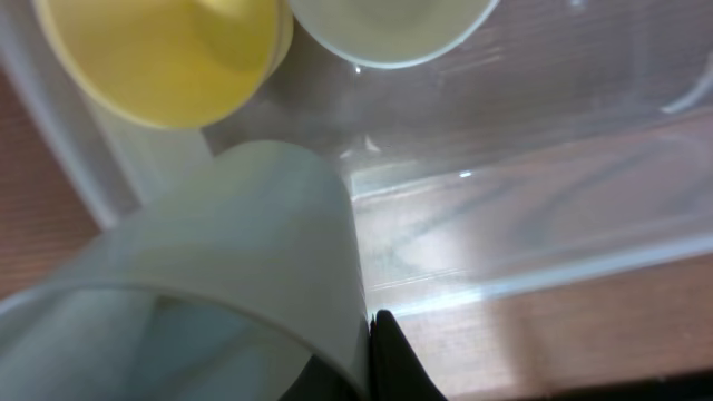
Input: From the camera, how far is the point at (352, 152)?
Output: 22.1 centimetres
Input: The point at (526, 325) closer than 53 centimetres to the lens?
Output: yep
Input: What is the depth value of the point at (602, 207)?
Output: 23.6 centimetres
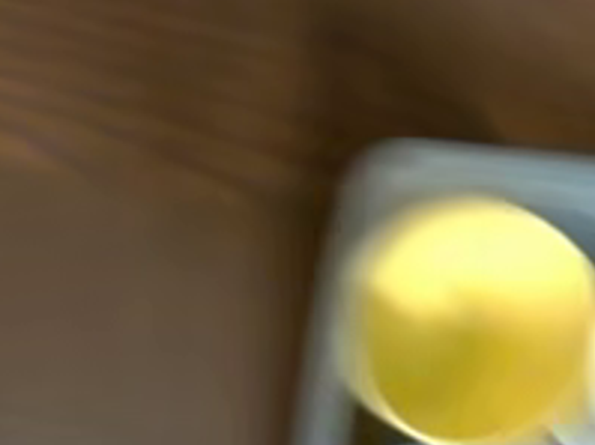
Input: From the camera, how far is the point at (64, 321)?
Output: 36.9 centimetres
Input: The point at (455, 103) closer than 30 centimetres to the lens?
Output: nope
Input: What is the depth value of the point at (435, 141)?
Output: 40.7 centimetres
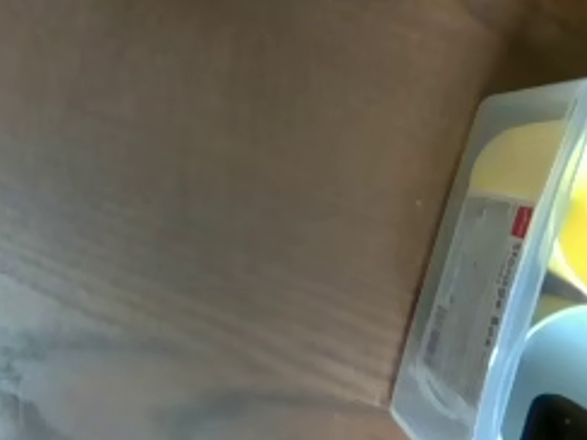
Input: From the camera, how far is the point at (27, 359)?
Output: 34.1 centimetres
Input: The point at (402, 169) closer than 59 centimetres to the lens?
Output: yep
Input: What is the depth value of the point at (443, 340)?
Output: 35.4 centimetres
